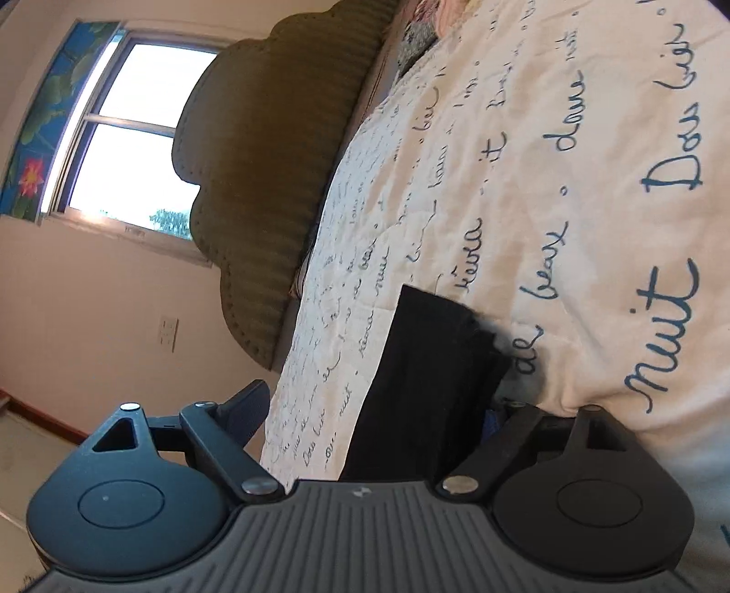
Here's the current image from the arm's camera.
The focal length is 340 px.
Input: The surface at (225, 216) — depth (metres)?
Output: about 1.381 metres
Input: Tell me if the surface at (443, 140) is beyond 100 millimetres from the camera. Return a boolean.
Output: true
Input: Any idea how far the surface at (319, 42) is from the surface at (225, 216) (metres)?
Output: about 1.007 metres
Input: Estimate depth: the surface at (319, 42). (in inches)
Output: about 52.0 inches
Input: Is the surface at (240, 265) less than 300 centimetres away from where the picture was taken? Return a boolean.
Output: true
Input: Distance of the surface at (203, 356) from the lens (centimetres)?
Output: about 150.5 centimetres
